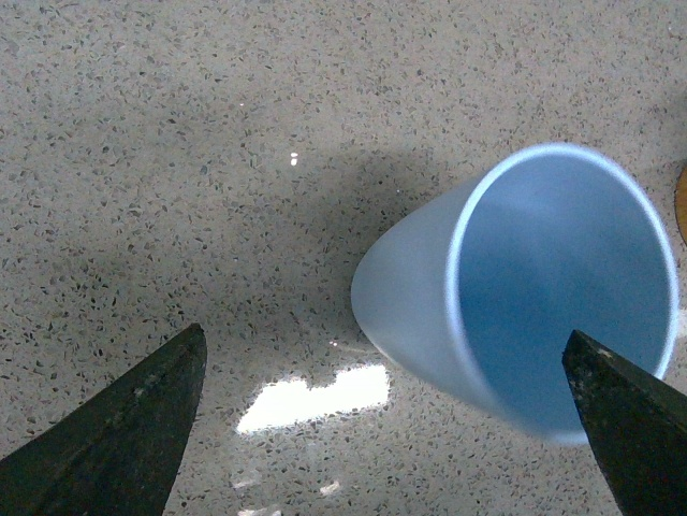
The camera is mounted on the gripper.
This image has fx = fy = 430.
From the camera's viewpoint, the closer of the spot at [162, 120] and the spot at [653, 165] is the spot at [162, 120].
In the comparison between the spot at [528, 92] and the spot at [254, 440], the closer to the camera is the spot at [254, 440].
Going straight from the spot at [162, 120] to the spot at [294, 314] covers 0.101 m.
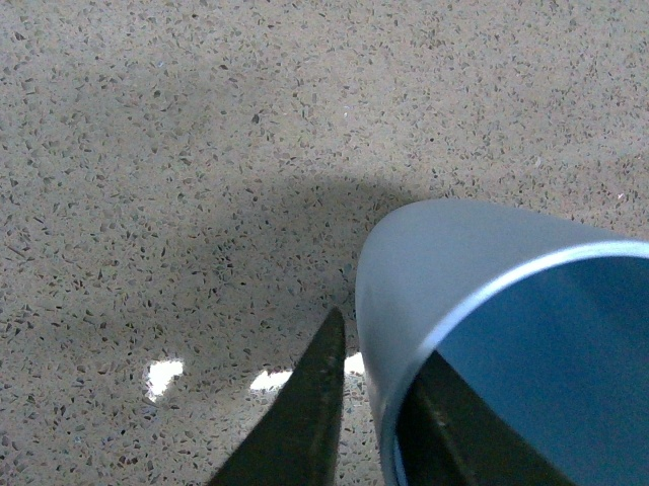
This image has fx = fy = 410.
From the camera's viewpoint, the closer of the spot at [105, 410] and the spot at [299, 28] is the spot at [105, 410].
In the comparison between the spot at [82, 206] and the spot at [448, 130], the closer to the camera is the spot at [82, 206].
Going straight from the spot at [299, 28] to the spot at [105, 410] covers 0.173 m.
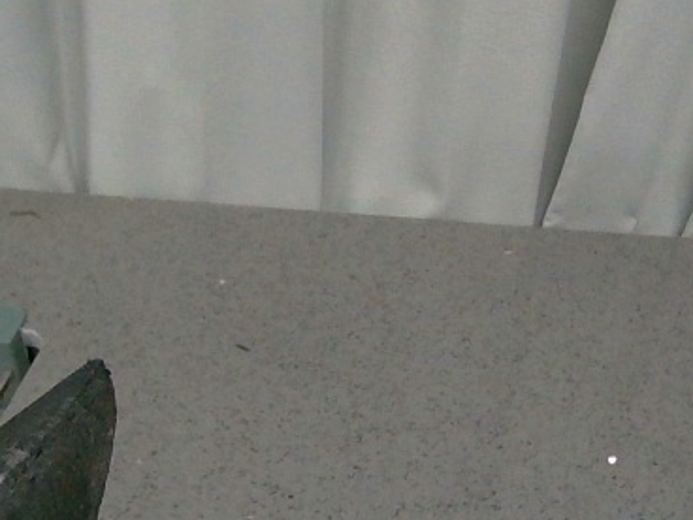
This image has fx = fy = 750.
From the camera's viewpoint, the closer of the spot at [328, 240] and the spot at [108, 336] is the spot at [108, 336].
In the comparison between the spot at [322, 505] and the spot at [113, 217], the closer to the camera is the spot at [322, 505].
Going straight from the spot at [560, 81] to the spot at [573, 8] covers 0.058 m.
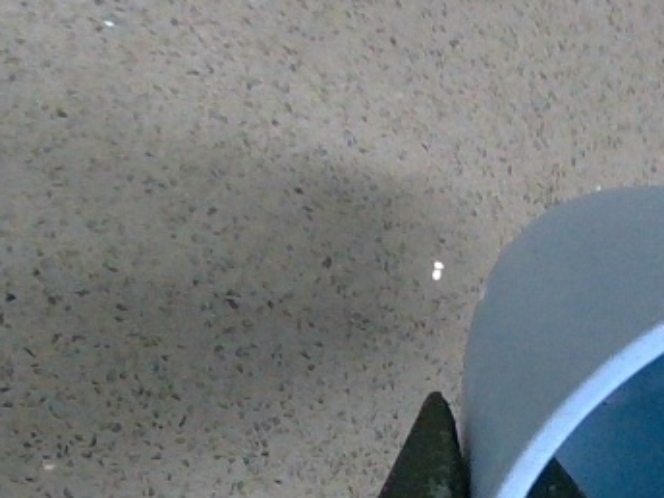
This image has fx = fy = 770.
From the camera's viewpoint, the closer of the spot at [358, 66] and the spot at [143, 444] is the spot at [143, 444].
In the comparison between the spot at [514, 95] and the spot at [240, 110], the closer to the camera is the spot at [240, 110].
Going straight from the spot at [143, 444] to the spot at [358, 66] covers 0.144 m.
